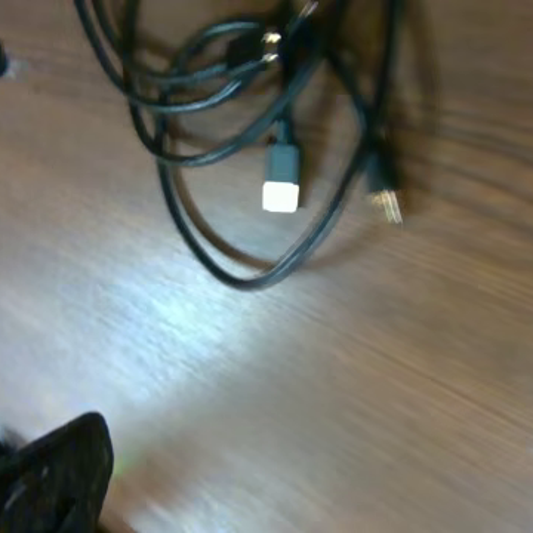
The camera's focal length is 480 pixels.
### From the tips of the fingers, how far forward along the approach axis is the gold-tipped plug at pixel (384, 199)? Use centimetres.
I'd say 11.1 centimetres.

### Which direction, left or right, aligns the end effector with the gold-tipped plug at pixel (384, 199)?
For the gold-tipped plug at pixel (384, 199), it's right.

